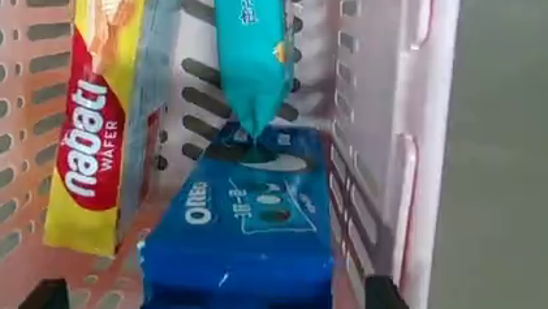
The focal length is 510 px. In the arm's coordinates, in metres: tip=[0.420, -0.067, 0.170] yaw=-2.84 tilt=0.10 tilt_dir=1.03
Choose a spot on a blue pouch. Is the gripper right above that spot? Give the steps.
Blue pouch: at (241, 290)
Spot straight below the gripper: (221, 280)
Offset right in the image ≈ 0.007 m
Offset up in the image ≈ -0.001 m
Image right, in the arm's axes = (cos(yaw), sin(yaw)) = (cos(-2.84), sin(-2.84)) = (-0.955, -0.297)
Image up, in the arm's axes = (-sin(yaw), cos(yaw)) = (0.297, -0.955)
Move = offset right × image right + offset up × image up = 0.007 × (-0.955, -0.297) + (-0.001) × (0.297, -0.955) = (-0.007, -0.001) m
New position = tip + move = (0.420, -0.067) + (-0.007, -0.001) = (0.413, -0.068) m
Distance to move = √((-0.007)² + (-0.001)²) = 0.007 m
Lined up (within 0.02 m)? 0.007 < 0.02, so yes
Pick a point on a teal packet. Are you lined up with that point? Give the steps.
Teal packet: at (254, 4)
Spot straight below the gripper: (221, 280)
Offset right in the image ≈ 0.002 m
Offset up in the image ≈ 0.085 m
Image right, in the arm's axes = (cos(yaw), sin(yaw)) = (cos(-2.84), sin(-2.84)) = (-0.955, -0.297)
Image up, in the arm's axes = (-sin(yaw), cos(yaw)) = (0.297, -0.955)
Move = offset right × image right + offset up × image up = 0.002 × (-0.955, -0.297) + 0.085 × (0.297, -0.955) = (0.023, -0.082) m
New position = tip + move = (0.420, -0.067) + (0.023, -0.082) = (0.443, -0.149) m
Distance to move = √(0.023² + (-0.082)²) = 0.085 m
Lined up (within 0.02 m)? 0.085 ≥ 0.02, so no
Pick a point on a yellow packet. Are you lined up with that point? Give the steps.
Yellow packet: at (111, 38)
Spot straight below the gripper: (221, 280)
Offset right in the image ≈ -0.055 m
Offset up in the image ≈ 0.070 m
Image right, in the arm's axes = (cos(yaw), sin(yaw)) = (cos(-2.84), sin(-2.84)) = (-0.955, -0.297)
Image up, in the arm's axes = (-sin(yaw), cos(yaw)) = (0.297, -0.955)
Move = offset right × image right + offset up × image up = -0.055 × (-0.955, -0.297) + 0.070 × (0.297, -0.955) = (0.073, -0.051) m
New position = tip + move = (0.420, -0.067) + (0.073, -0.051) = (0.493, -0.118) m
Distance to move = √(0.073² + (-0.051)²) = 0.089 m
Lined up (within 0.02 m)? 0.089 ≥ 0.02, so no
